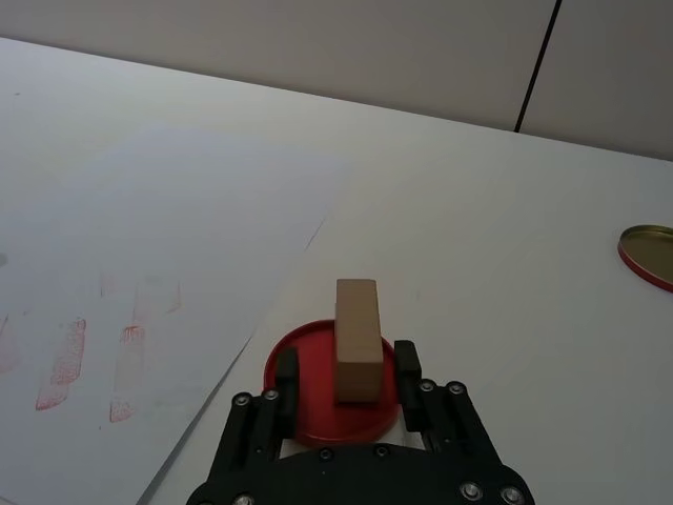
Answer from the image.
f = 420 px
Input: Find the stamp. Give the pixel, then the depth in centimeters. Write 'unknown' for anything that's not in the picture.
Output: [358, 339], 17.1 cm
Input: Does the point at [521, 440] appear deeper in the image than the point at [606, 102]? Answer yes or no.
Output: No
Input: The point at [388, 76] and the point at [466, 327]: distance? Tell me briefly.
Output: 29.7 cm or so.
